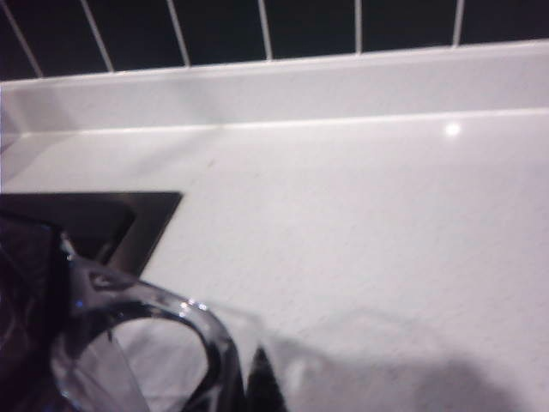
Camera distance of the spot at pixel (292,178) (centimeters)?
30.1 cm

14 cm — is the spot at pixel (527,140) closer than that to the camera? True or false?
false

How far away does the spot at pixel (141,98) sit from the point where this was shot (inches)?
14.7 in

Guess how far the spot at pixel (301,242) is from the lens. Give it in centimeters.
24.4 cm

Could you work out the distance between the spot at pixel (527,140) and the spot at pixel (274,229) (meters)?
0.210 m

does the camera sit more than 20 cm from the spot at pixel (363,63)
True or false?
true

